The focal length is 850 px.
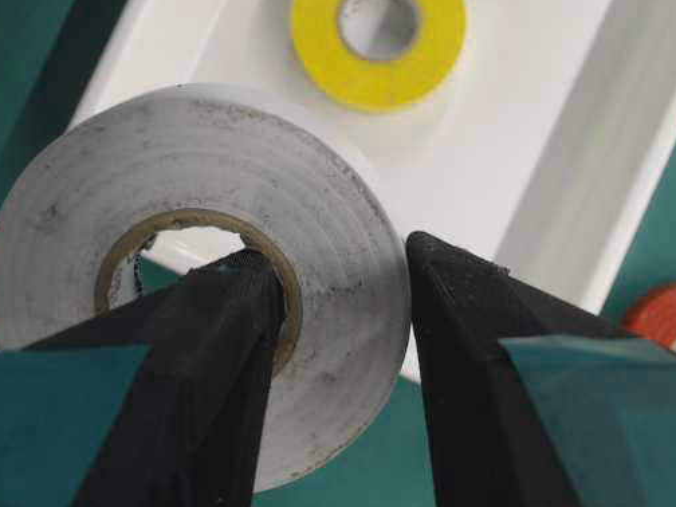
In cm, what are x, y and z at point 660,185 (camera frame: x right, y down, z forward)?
(14.4, -3.0, 38.1)

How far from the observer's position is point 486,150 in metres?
0.379

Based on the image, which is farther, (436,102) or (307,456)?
(436,102)

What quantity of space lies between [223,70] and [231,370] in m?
0.281

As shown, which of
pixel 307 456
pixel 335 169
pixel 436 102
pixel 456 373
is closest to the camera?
pixel 456 373

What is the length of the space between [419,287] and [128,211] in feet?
0.164

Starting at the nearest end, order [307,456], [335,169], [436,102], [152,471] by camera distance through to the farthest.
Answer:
[152,471] → [335,169] → [307,456] → [436,102]

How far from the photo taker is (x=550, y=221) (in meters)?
0.377

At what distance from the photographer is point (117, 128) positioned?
0.134m

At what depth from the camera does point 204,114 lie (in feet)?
0.438

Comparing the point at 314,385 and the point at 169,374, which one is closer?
the point at 169,374

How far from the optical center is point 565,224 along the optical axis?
0.371 m

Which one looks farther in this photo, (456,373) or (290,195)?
(290,195)

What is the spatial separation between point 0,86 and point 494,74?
0.220 metres

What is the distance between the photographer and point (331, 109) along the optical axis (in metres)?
0.378

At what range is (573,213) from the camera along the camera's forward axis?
36.8 cm

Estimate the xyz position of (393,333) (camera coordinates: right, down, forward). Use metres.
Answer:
(0.010, 0.014, 0.148)

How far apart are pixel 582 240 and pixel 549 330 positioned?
0.264m

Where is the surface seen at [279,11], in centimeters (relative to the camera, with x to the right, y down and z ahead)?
(-2.6, -10.8, 37.7)

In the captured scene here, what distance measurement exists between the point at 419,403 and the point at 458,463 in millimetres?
272

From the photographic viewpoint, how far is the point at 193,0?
0.365m

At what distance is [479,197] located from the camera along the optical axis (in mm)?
380

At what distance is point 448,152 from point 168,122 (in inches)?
10.14
